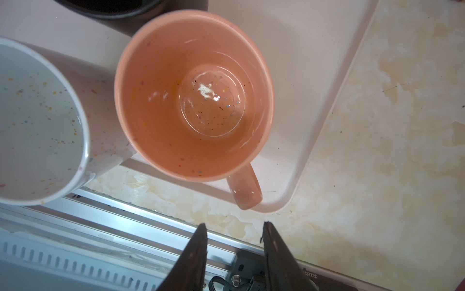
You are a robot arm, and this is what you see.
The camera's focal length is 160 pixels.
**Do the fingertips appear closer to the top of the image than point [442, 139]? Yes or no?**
no

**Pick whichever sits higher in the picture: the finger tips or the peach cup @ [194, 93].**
the peach cup @ [194, 93]

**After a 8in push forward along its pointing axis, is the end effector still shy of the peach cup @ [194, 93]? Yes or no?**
no

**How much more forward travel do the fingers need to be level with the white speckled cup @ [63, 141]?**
around 8cm

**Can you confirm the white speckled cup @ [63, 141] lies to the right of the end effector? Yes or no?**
no

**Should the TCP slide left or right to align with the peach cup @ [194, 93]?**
left

